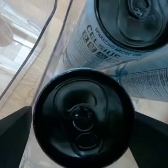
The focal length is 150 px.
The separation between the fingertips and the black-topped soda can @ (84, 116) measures 2.1 cm.
